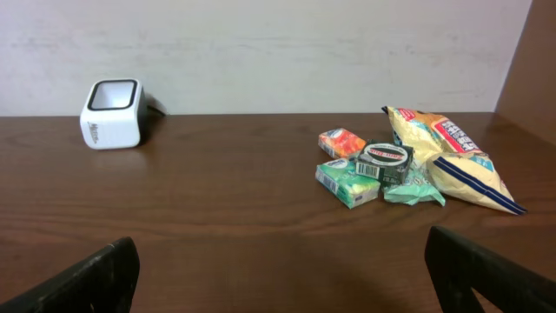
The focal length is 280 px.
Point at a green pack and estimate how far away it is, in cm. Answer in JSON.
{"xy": [354, 188], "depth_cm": 35.6}
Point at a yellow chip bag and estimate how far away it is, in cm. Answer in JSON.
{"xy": [464, 176], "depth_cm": 34.1}
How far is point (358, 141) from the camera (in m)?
0.450
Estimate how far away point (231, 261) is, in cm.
29.0
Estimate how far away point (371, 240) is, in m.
0.318
